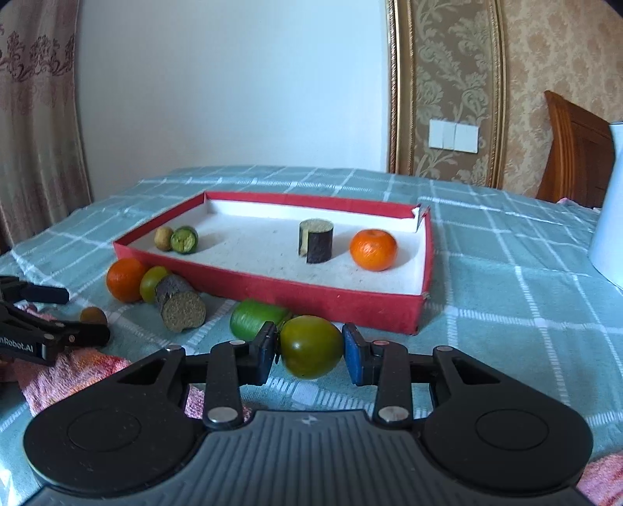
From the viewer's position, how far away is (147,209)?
0.47 m

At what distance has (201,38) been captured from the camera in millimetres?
734

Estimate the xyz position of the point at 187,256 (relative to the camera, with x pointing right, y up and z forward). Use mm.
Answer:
(-134, 3, 303)

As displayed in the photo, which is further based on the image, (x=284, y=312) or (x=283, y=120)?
(x=283, y=120)

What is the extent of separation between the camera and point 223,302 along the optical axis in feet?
0.77

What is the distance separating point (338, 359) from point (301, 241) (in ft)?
0.57

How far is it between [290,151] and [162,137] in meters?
0.49

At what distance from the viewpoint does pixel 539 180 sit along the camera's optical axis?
82.8cm

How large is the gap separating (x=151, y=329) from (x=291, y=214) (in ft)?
0.78

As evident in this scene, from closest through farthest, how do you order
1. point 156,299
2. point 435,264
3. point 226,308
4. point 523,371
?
point 523,371 → point 156,299 → point 226,308 → point 435,264

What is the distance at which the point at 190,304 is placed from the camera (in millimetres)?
200

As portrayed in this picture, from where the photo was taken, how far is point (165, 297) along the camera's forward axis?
0.19 m

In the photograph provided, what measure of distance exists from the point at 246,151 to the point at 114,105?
0.61 m

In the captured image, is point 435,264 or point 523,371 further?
point 435,264

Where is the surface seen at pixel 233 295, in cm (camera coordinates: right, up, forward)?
(-6.1, -2.9, 23.1)

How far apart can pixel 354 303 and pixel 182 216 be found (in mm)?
288

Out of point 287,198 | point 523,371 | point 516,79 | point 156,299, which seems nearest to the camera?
point 523,371

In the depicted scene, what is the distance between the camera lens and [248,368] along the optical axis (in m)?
0.09

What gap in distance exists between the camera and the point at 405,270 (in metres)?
0.27

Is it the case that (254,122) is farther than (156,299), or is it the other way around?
(254,122)

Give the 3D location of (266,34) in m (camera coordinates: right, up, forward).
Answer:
(-0.136, 0.727, 0.725)

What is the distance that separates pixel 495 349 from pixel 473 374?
0.14 metres

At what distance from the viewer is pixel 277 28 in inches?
28.11
